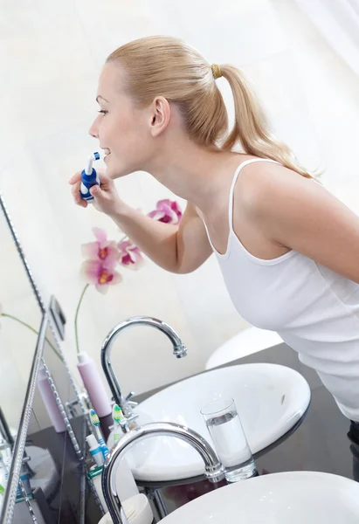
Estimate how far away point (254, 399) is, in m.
2.15
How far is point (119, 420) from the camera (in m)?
2.10
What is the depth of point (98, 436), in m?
2.11
